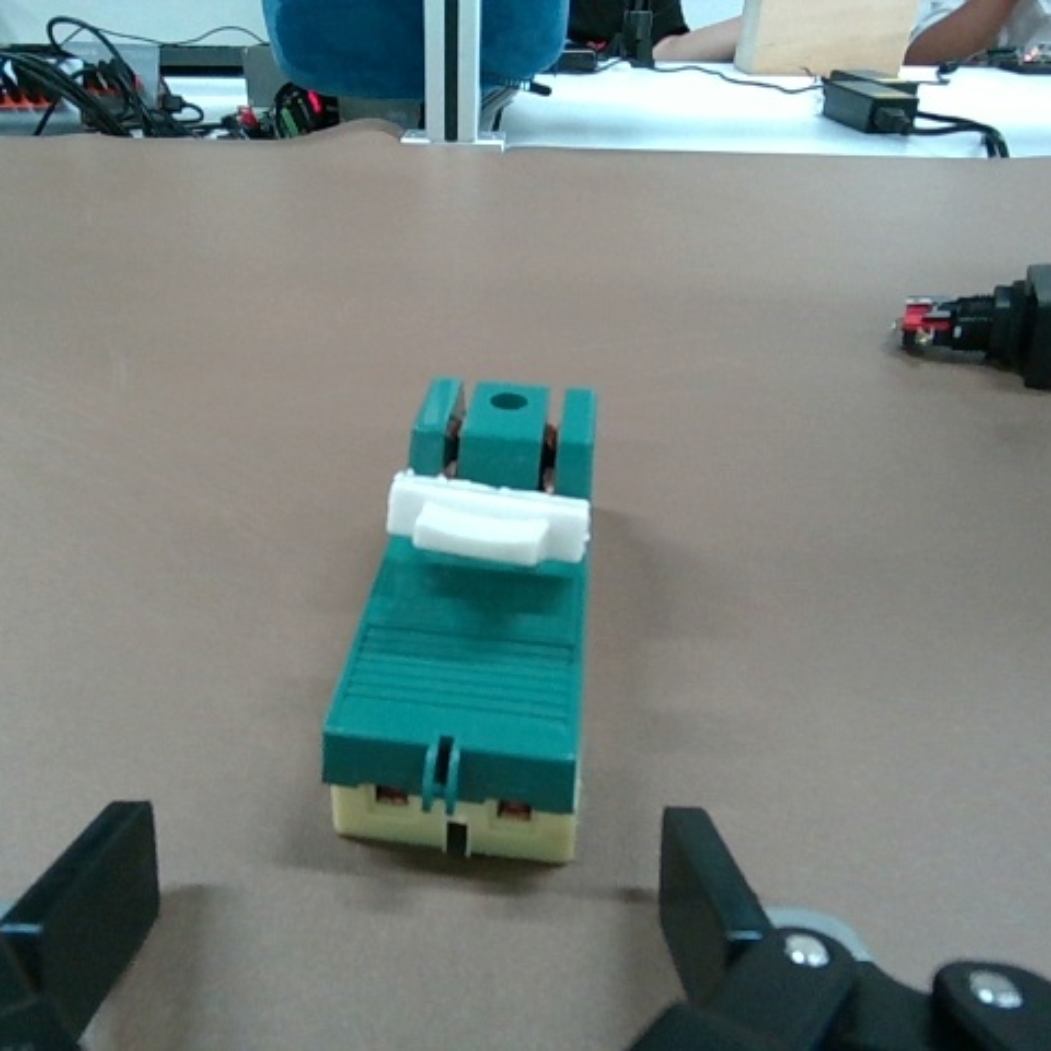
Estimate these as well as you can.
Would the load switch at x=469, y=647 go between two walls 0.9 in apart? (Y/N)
N

